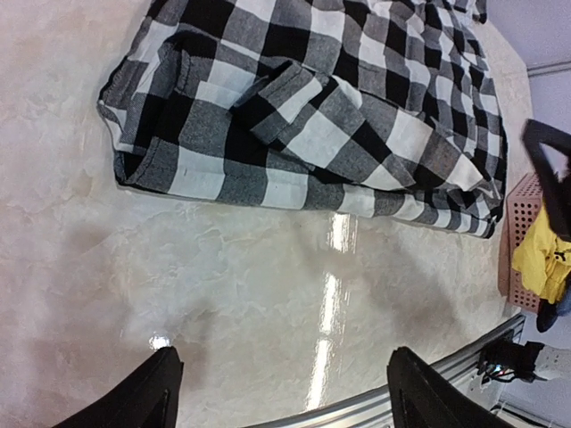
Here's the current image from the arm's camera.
Tell me whether the spot at (177, 151) is closer to the camera than the spot at (406, 172). Return a boolean.
Answer:
True
Tell me whether the spot at (91, 220) is closer to the camera than the spot at (293, 131). Return a boolean.
Answer:
True
Tell me whether the spot at (185, 205) is closer to the camera than the spot at (503, 300). Return a boolean.
Answer:
True
Can you tell how far the spot at (269, 214) is from the camera?
Answer:
That's 10.4 in.
